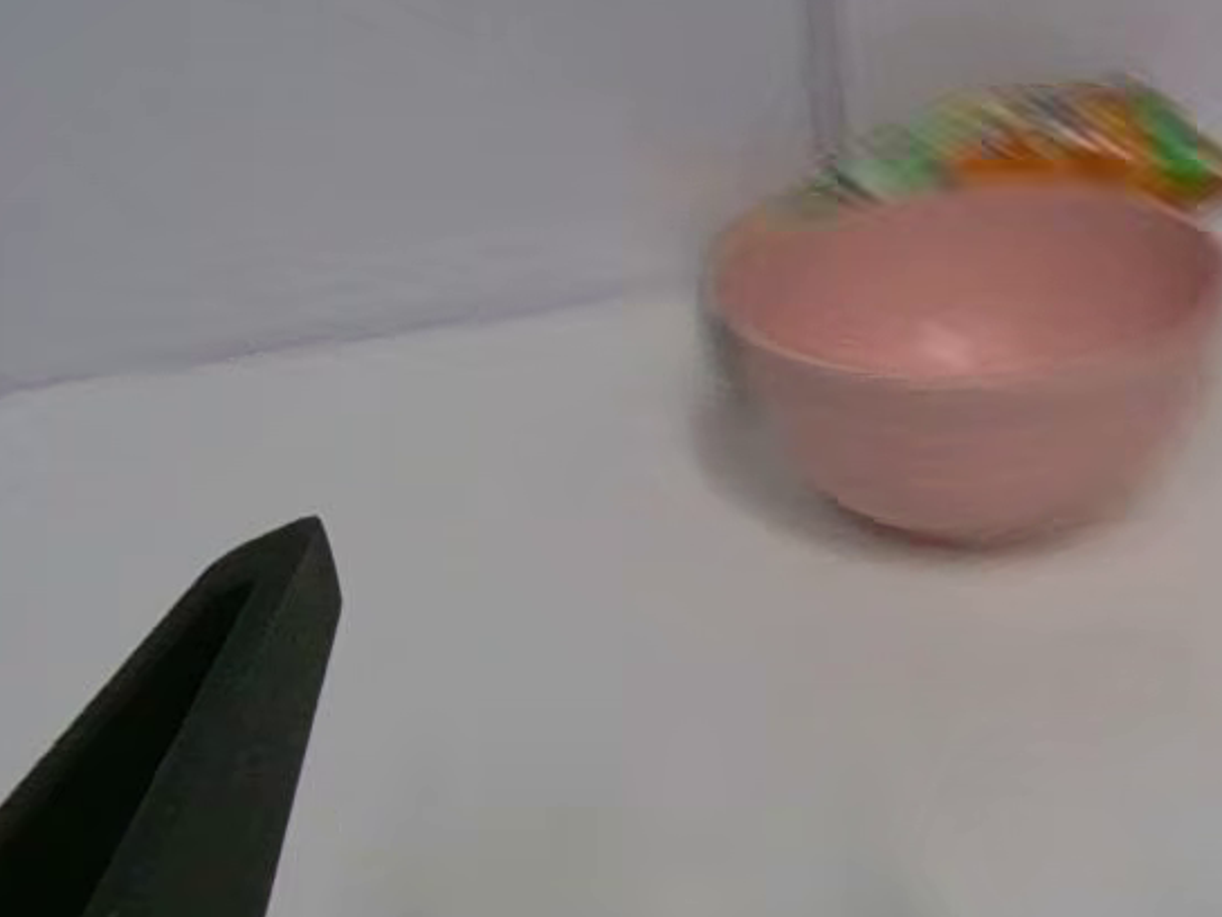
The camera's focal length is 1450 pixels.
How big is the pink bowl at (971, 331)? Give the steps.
Actual size ≈ 12.5 cm
Edge pixels: (764, 407), (1220, 316)
Size in pixels = √((1220 − 764)² + (407 − 316)²) = 465 px
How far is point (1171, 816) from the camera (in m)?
0.34
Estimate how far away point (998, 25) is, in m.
0.58
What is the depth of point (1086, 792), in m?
0.34
